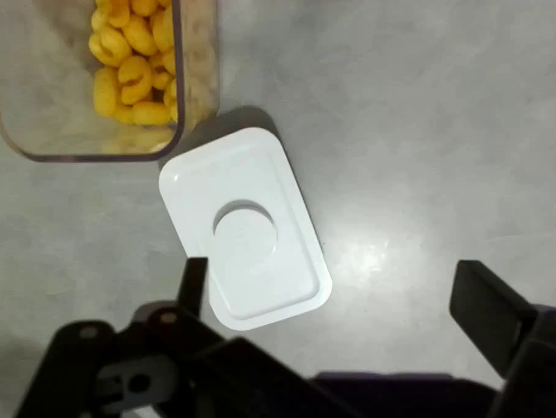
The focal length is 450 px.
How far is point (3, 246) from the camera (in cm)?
43.3
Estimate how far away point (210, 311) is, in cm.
42.8
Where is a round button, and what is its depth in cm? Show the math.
Pixel: (244, 236)
Endpoints: (244, 205), (244, 272)
Apparent size = 272 - 205 = 67 px
Physical size ≈ 6.0 cm
Depth = focal length × physical size / apparent size = 450 × 6.0 / 67 = 40.3 cm
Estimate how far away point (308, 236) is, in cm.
39.1
